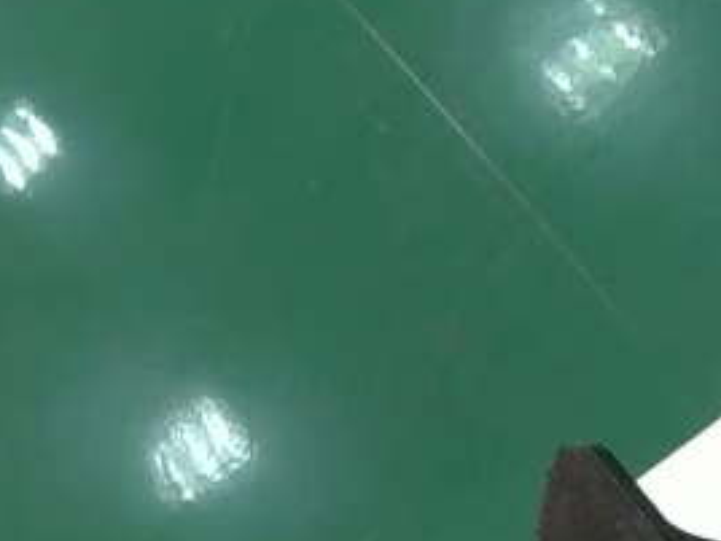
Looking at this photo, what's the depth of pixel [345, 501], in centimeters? 40.0 cm
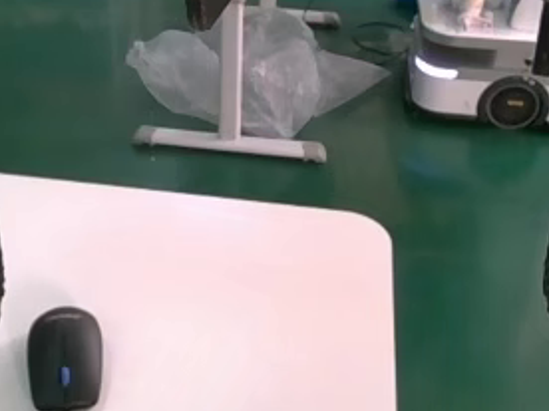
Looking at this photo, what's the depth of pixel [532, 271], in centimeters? 193.5 cm
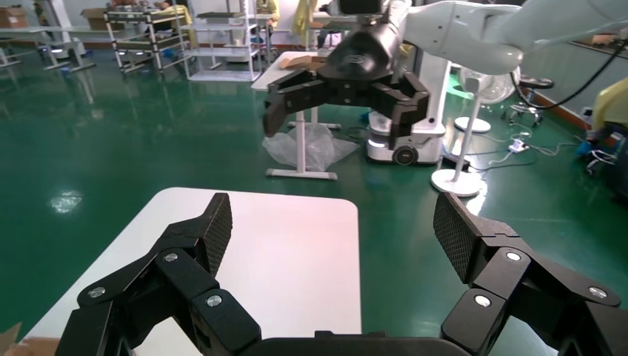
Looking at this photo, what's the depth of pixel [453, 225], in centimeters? 13.6 cm
